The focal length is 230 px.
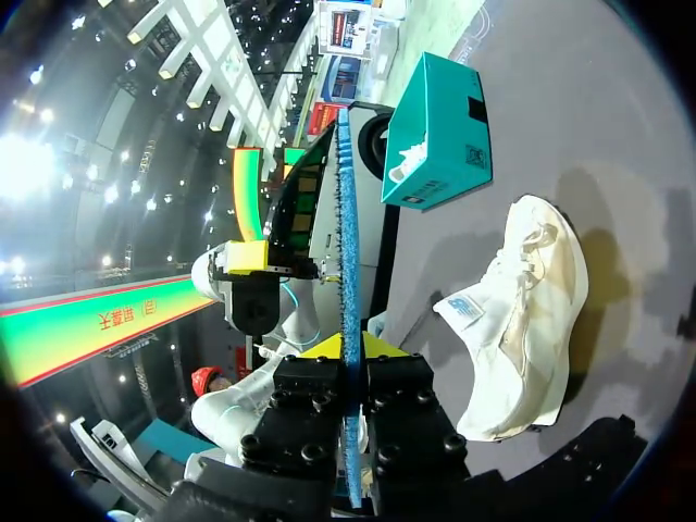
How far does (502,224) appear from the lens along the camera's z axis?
32.4cm

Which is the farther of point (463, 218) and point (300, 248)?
point (300, 248)

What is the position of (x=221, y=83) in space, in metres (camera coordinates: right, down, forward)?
(-3.929, -4.978, 4.664)

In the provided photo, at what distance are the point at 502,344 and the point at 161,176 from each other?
6.489 m

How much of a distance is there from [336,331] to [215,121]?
6.719 meters

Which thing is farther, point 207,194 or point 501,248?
point 207,194

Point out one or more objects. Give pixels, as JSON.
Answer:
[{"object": "insole", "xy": [348, 240]}]

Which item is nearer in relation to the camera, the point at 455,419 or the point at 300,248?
the point at 455,419

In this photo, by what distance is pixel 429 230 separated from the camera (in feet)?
2.137

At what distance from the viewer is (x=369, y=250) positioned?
103.55 inches

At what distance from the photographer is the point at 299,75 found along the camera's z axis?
6.079m

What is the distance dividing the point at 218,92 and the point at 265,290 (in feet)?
25.703

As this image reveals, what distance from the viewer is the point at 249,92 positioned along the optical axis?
5.834 meters

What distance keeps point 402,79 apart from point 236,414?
534.5 centimetres

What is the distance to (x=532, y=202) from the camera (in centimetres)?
20.4

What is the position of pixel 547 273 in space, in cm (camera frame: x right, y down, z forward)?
(19.1, 2.3, 16.6)

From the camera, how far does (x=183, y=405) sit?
173.07 inches

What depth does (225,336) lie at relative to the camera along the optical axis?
5.584m
